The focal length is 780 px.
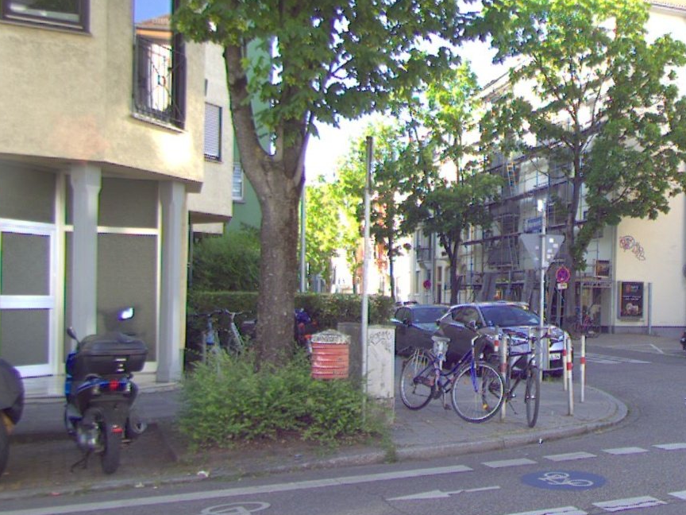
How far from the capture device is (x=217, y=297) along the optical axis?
584 inches

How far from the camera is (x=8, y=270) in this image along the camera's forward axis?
12.3 m

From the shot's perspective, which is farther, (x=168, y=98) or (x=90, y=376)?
(x=168, y=98)

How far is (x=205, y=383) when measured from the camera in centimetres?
773

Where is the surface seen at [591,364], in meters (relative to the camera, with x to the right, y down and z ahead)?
(5.54, 2.29, 16.75)

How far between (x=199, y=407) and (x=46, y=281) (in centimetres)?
614

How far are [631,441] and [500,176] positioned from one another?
3617 centimetres

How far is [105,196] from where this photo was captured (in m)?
13.1

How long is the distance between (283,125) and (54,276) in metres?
6.07

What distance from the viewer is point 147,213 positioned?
13177 millimetres

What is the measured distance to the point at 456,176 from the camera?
155 feet

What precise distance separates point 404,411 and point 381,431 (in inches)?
45.8

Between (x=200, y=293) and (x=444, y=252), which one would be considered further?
(x=444, y=252)

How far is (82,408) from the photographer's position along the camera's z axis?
6.87 m

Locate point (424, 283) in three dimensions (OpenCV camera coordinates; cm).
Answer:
(580, 176, 5487)

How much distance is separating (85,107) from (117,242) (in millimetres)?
3043

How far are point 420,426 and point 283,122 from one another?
335cm

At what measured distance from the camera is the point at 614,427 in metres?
8.51

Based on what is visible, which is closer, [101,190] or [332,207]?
[101,190]

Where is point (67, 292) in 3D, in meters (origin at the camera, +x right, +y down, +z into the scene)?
(-3.36, 0.45, 10.62)

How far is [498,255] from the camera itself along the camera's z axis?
44181 millimetres

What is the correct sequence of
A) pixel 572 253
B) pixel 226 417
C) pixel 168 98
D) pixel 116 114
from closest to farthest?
pixel 226 417 → pixel 116 114 → pixel 168 98 → pixel 572 253

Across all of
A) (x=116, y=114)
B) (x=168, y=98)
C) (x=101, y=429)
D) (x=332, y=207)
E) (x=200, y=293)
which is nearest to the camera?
(x=101, y=429)
